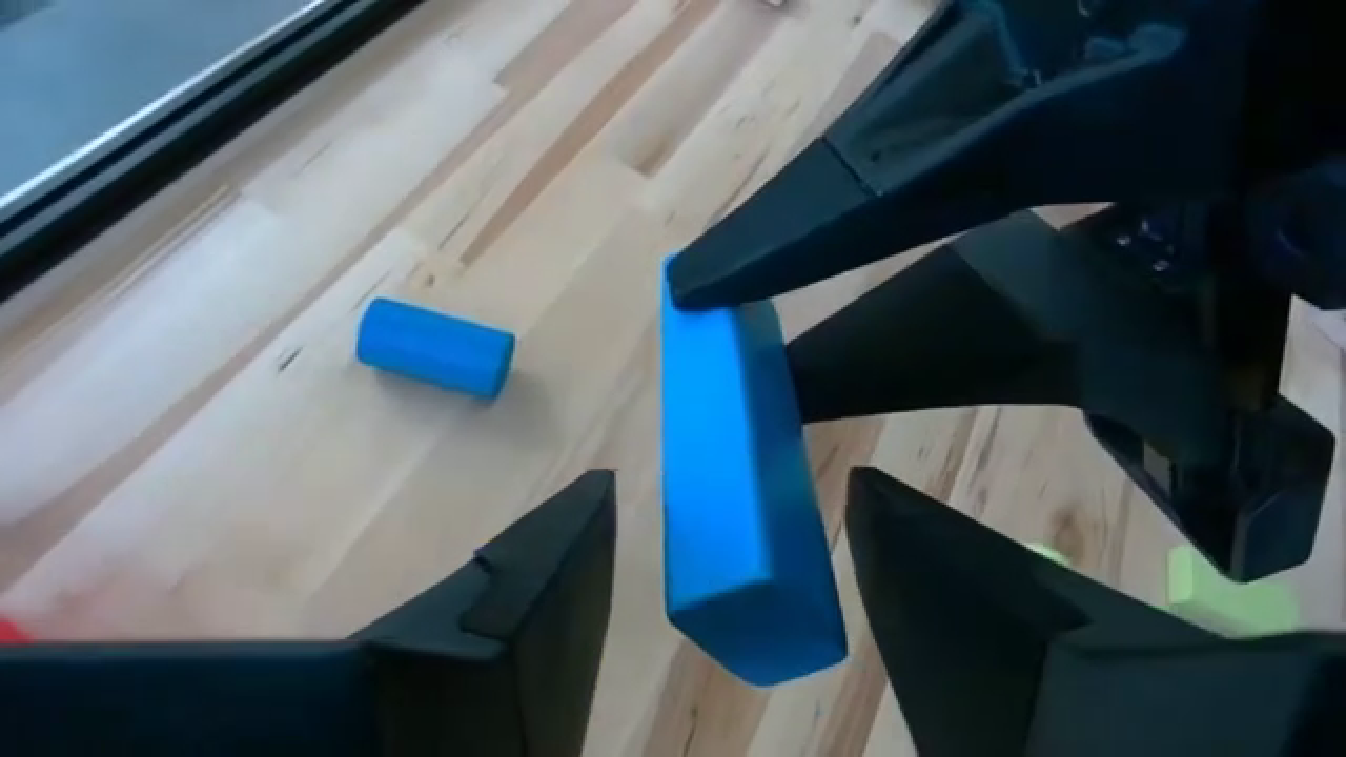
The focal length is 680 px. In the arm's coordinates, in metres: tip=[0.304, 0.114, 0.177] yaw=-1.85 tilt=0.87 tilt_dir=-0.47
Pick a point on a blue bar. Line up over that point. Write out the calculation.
Blue bar: at (732, 488)
Spot straight below the gripper: (740, 503)
Gap right in the image ~ -0.008 m
Gap up in the image ~ -0.005 m, after correcting for the viewing angle (in raw pixels, the point is above the landing spot)
Image right, in the arm's axes = (cos(yaw), sin(yaw)) = (cos(-1.85), sin(-1.85)) = (-0.276, -0.961)
Image up, in the arm's axes = (-sin(yaw), cos(yaw)) = (0.961, -0.276)
Move = gap right * image right + gap up * image up = -0.008 * (-0.276, -0.961) + (-0.005) * (0.961, -0.276) = (-0.003, 0.009) m
New position = tip + move = (0.304, 0.114) + (-0.003, 0.009) = (0.301, 0.123) m
Length of the move = sqrt((-0.003)**2 + 0.009**2) = 0.009 m
Lined up before moving (within 0.02 m)? 0.009 < 0.02, so yes
